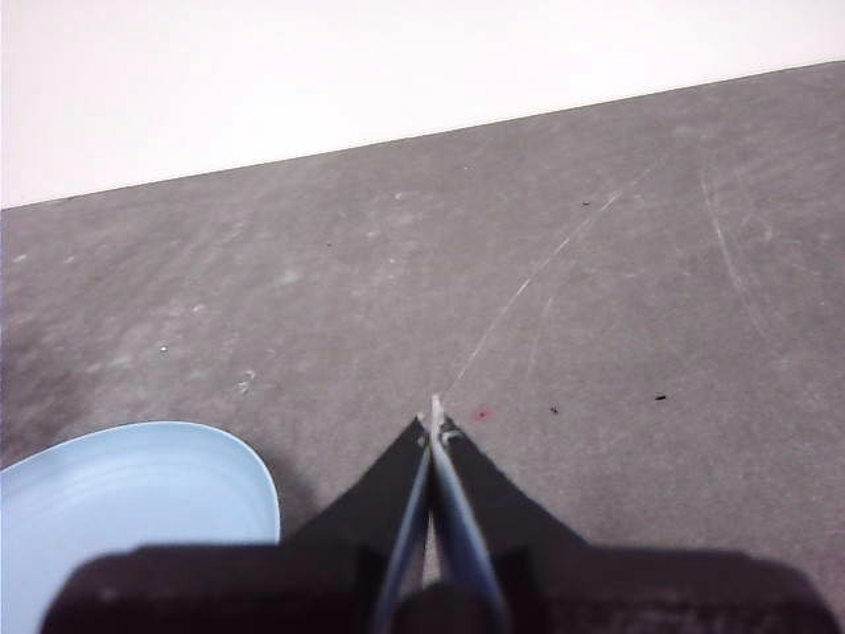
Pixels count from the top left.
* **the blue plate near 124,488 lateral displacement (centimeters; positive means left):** 15.9
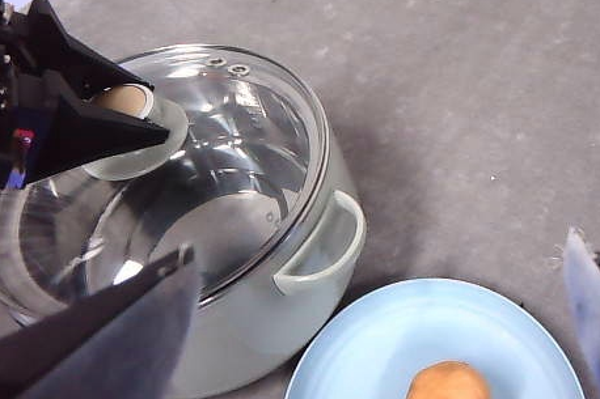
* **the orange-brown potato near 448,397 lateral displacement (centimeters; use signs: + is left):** -3.9
